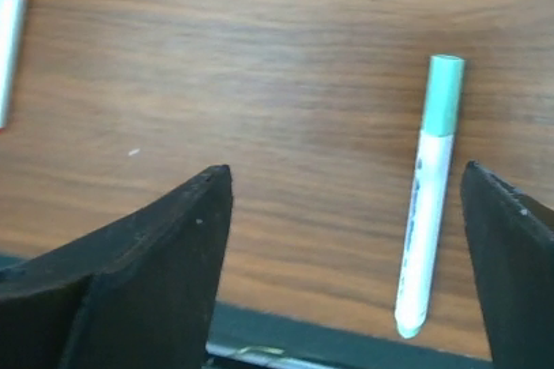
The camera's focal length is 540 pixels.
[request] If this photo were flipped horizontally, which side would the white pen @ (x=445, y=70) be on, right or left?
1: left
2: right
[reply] 1
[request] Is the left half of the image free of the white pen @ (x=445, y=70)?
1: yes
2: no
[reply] 1
